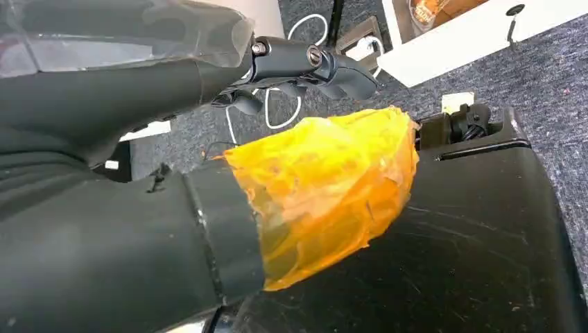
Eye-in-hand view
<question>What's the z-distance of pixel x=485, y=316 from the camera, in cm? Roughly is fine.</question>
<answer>approx. 7 cm</answer>
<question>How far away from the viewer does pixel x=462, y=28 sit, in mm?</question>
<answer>approx. 497 mm</answer>
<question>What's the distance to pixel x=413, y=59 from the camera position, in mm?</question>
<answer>approx. 575 mm</answer>
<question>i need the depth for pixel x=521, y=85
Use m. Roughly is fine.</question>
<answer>approx. 0.55 m</answer>
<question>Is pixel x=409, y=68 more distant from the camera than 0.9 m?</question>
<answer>no</answer>
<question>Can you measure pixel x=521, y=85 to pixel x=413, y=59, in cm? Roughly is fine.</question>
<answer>approx. 20 cm</answer>
